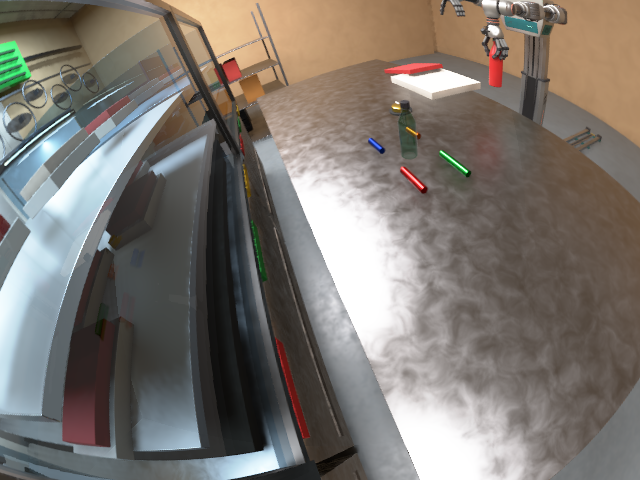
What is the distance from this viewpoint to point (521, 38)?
2.665 metres

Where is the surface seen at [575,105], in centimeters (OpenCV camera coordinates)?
(411.8, -216.8, 237.6)

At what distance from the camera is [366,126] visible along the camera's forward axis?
1.149 m

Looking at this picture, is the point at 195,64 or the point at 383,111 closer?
the point at 195,64

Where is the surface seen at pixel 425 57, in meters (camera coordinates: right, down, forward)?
(2.472, -4.275, 4.775)

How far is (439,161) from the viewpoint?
2.812ft

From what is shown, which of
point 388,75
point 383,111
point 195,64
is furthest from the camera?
point 388,75

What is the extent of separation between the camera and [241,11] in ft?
11.302

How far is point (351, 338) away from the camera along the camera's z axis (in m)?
1.443

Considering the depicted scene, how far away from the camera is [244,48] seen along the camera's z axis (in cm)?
400.3

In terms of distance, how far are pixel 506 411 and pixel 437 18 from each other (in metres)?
7.264

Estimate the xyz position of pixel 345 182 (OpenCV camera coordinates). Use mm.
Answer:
(90, -203, 911)

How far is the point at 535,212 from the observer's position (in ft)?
1.987

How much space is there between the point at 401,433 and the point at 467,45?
21.819 feet

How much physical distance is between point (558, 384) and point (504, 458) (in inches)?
7.57

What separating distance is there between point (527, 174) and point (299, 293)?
51.46 inches

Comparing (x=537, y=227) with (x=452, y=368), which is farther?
(x=537, y=227)

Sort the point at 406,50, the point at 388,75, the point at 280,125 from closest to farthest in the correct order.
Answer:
the point at 280,125 < the point at 388,75 < the point at 406,50

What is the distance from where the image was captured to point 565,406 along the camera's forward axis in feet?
0.953

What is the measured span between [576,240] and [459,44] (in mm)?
6276

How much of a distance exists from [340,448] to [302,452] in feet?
1.601

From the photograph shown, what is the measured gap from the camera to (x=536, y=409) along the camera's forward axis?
0.320 meters

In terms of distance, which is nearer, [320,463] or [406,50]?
[320,463]
